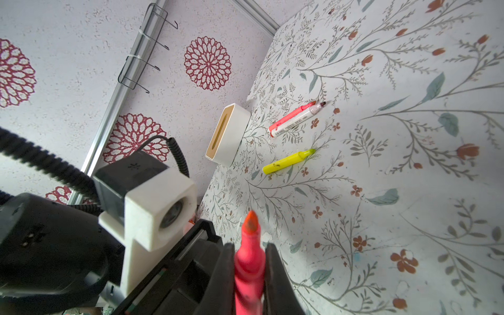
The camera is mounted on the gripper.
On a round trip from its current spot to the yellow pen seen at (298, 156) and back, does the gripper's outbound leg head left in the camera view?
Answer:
No
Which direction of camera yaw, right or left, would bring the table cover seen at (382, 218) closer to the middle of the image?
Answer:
Right
